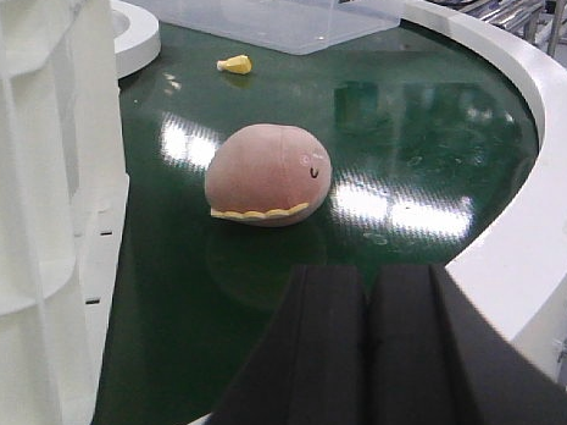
Q: How far is the pink plush at column 268, row 176 from me, looking through this camera (centimeters)? Round it. Format: JSON
A: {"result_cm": 42}
Q: Teleop here, how wide is the pink plush at column 268, row 176 so I can set the jaws (centimeters)? Round it. Format: JSON
A: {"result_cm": 9}
